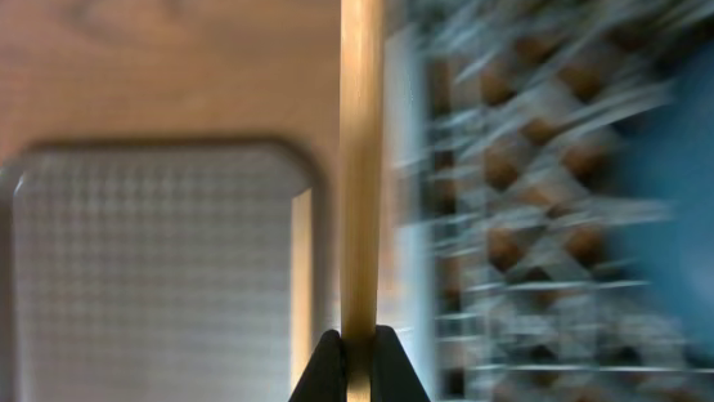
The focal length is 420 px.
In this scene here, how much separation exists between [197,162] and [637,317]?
1.101 feet

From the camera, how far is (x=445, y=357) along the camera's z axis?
0.294 meters

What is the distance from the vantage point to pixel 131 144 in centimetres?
34.8

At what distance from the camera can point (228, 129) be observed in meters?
0.334

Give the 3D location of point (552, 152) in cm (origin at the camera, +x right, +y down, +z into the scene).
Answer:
(13.0, -3.2, 27.9)

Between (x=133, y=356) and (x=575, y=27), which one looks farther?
(x=133, y=356)

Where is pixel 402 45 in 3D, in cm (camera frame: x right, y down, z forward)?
(3.1, -10.7, 29.2)

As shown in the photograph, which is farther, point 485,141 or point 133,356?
point 133,356

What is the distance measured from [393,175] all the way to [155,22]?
236 mm

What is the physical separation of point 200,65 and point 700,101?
33.1cm

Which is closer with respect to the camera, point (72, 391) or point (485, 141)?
point (485, 141)

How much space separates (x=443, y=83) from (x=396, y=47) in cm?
4.1

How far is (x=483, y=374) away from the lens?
0.289 m

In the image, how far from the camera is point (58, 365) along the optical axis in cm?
36.3

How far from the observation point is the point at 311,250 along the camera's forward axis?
1.057 ft

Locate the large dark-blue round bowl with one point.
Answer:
[705,174]

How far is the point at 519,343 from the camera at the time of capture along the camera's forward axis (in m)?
0.285

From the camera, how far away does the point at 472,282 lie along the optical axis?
0.951 feet
